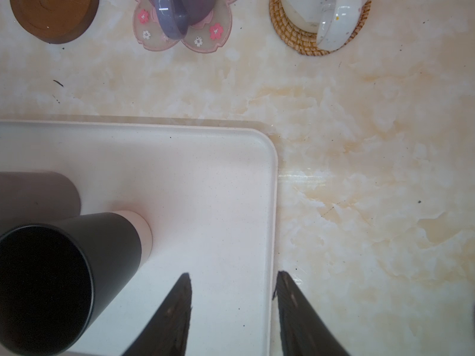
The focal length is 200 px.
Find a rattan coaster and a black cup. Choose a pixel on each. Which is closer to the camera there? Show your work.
Rattan coaster: at (300, 40), depth ~ 21.9 cm
Black cup: at (85, 249), depth ~ 13.9 cm
Compare the depths: 13.9 < 21.9
Closer to the camera: black cup
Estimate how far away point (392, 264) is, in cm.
21.7
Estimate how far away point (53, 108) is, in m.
0.252
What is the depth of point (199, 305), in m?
0.232
